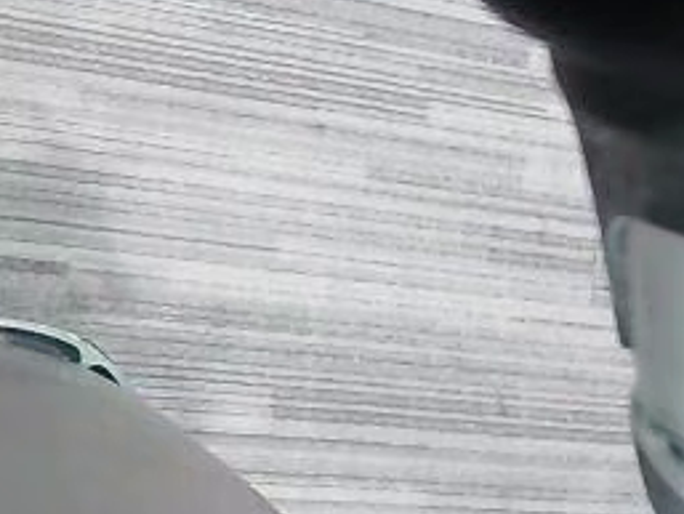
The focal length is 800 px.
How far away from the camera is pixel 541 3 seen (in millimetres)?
75

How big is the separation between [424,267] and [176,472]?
0.578 m

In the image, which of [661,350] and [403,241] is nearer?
[661,350]

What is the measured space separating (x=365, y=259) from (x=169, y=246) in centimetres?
16.7

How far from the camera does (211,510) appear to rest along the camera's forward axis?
0.429 ft

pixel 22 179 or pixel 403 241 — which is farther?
pixel 403 241

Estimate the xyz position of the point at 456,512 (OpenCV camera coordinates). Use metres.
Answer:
(0.087, 0.204, 0.726)

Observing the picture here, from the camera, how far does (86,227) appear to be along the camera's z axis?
22.95 inches

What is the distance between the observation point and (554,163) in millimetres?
763

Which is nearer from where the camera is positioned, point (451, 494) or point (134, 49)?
point (134, 49)

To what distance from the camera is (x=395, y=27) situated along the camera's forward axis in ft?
2.262

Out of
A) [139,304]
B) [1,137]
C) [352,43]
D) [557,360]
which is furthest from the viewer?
[557,360]

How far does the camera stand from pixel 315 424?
66.6cm

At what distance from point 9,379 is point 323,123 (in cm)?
52.7

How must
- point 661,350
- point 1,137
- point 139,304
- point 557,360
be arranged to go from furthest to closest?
point 557,360 > point 139,304 > point 1,137 > point 661,350

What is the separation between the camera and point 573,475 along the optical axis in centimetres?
78.0

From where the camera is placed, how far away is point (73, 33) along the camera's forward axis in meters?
0.571

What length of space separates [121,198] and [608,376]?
46.2 centimetres

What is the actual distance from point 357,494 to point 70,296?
0.278 metres

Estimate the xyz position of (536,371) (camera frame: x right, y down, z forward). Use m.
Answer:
(0.159, 0.093, 0.759)

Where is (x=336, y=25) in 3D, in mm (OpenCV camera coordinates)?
(-3, -192, 666)

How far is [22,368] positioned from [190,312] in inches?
17.98

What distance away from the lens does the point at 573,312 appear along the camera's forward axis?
77.6cm
